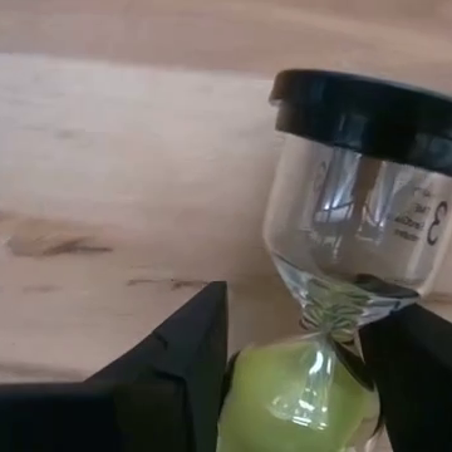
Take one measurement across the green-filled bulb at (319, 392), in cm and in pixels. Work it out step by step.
Real span ≈ 2.9 cm
Opposite edges: (229, 392), (374, 392)
Apparent span = 374 − 229 = 145 px
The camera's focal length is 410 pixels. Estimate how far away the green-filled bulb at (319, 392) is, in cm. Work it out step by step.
Distance = focal length × real span / apparent span = 410 × 2.9 / 145 = 8.2 cm
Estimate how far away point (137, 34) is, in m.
0.100
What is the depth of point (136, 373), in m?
0.060
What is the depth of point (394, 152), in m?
0.065
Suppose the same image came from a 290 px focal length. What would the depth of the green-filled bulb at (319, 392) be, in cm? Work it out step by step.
Distance = focal length × real span / apparent span = 290 × 2.9 / 145 = 5.8 cm
